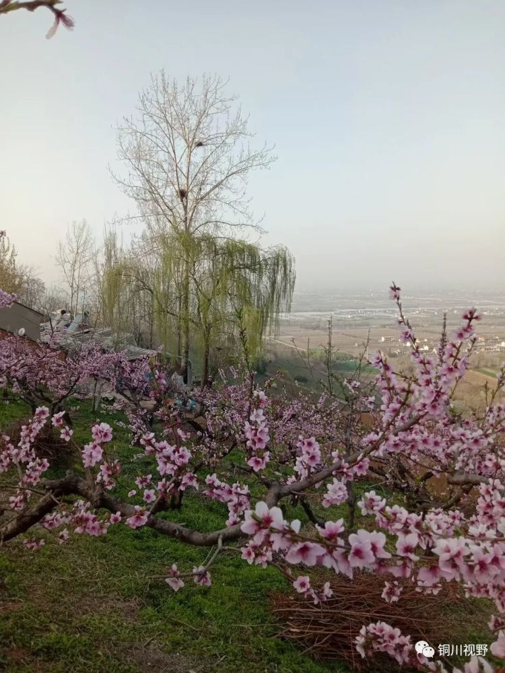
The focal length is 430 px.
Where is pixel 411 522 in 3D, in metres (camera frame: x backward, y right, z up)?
(-1.49, 0.55, -0.64)

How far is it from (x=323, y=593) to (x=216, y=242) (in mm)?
10541

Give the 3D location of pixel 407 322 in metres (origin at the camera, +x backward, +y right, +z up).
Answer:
(-2.59, 0.94, 0.08)

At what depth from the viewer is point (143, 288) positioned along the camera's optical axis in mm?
12344

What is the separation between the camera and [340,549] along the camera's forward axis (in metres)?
1.09

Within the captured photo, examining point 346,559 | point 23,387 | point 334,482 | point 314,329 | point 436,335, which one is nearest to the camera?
point 346,559

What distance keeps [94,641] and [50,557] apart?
1017 millimetres

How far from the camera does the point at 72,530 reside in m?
3.73

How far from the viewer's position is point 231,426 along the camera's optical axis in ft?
16.5

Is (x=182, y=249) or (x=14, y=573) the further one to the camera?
(x=182, y=249)

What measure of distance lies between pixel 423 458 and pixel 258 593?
3961 millimetres

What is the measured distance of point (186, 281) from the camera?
11.8 m

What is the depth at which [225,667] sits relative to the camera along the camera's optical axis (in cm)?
235

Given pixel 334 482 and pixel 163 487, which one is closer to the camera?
pixel 334 482

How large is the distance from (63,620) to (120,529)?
1.45 metres

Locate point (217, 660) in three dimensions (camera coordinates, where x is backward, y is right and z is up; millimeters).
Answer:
(-2404, -198, -1813)

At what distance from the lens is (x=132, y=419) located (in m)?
6.54

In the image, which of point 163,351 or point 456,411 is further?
point 163,351

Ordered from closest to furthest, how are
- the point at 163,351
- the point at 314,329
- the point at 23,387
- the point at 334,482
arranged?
the point at 334,482, the point at 23,387, the point at 314,329, the point at 163,351

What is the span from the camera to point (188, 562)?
3.54m

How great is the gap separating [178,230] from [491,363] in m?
10.2

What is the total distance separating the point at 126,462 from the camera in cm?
594

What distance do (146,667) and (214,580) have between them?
42.8 inches
